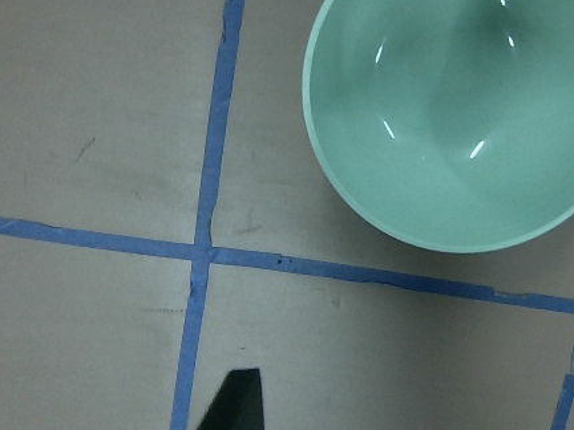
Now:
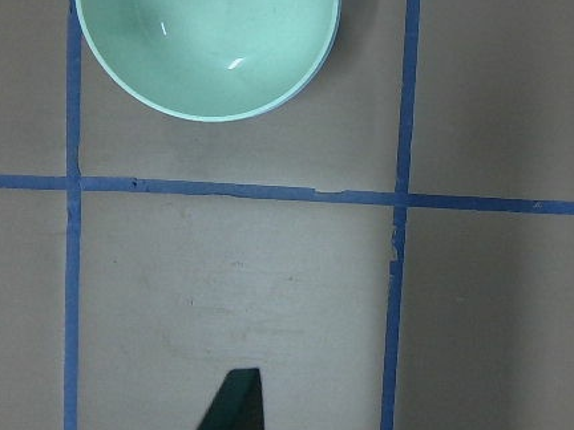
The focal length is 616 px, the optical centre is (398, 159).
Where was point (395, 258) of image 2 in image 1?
[572, 371]
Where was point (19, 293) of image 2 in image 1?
[118, 375]
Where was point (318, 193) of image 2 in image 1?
[497, 293]
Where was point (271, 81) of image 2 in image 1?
[488, 175]
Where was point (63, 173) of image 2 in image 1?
[189, 240]
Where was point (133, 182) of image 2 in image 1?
[278, 259]
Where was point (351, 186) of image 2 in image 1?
[537, 289]
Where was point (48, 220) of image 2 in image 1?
[165, 295]
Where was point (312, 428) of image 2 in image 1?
out of view
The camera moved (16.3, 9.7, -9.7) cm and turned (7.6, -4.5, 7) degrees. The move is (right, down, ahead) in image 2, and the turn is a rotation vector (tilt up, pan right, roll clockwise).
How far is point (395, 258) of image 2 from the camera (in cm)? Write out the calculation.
Match in image 1: (572, 371)
Lens distortion: small
With the camera's turn undone = (572, 371) rotated by (-7.6, 4.5, -7) degrees = (669, 446)
Shift in x = 669 - 395 = 274 px
Pixels from centre = 669 - 398 = 271 px
Depth = (focal length × move right - pixels from centre × move ahead) / shift = (616 × 16.3 - 271 × (-9.7)) / 274 = (10040.8 - (-2628.7)) / 274 = 12669.5 / 274 = 46.2 cm
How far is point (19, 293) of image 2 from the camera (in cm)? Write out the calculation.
Match in image 1: (118, 375)
Lens distortion: small
With the camera's turn undone = (118, 375) rotated by (-7.6, 4.5, -7) degrees = (193, 495)
Shift in y = 495 - 293 = 202 px
Pixels from centre = 495 - 159 = 336 px
Depth = (focal length × move down - pixels from centre × move ahead) / shift = (616 × 9.7 - 336 × (-9.7)) / 202 = (5975.2 - (-3259.2)) / 202 = 9234.4 / 202 = 45.7 cm
